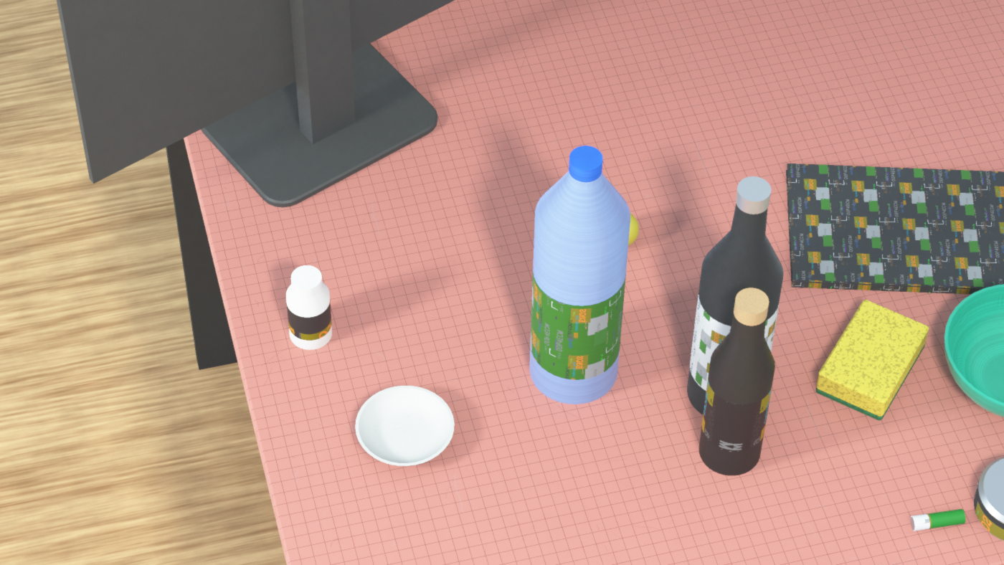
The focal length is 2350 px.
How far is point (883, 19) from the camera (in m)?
2.659
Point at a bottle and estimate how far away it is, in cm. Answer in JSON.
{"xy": [579, 282], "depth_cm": 216.6}
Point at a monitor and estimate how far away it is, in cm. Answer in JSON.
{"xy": [244, 85], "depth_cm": 242.2}
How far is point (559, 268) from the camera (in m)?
2.158
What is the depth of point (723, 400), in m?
2.174
